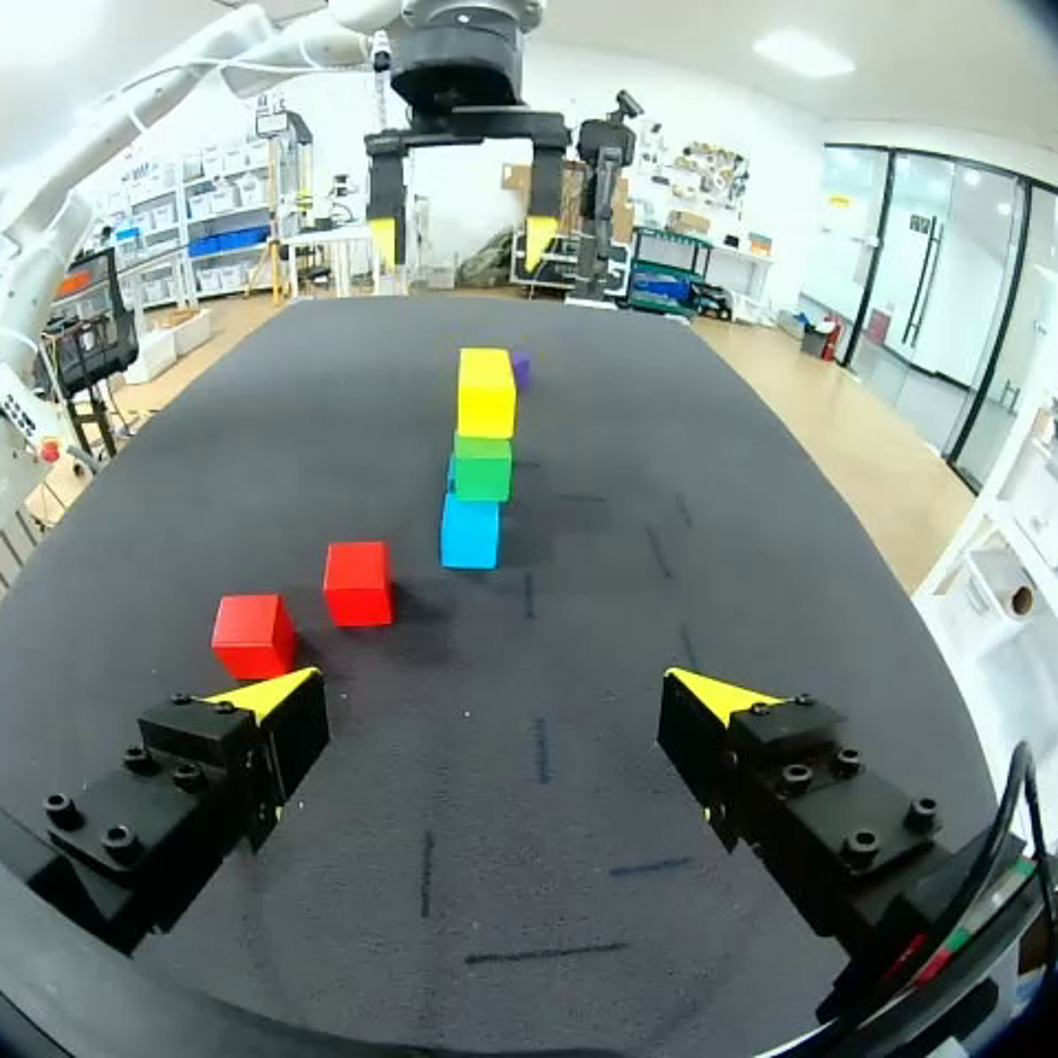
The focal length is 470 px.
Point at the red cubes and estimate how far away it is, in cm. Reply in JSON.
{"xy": [358, 583], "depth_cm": 20.7}
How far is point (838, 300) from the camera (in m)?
3.401
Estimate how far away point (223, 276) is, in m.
3.490
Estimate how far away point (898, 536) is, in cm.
153.4
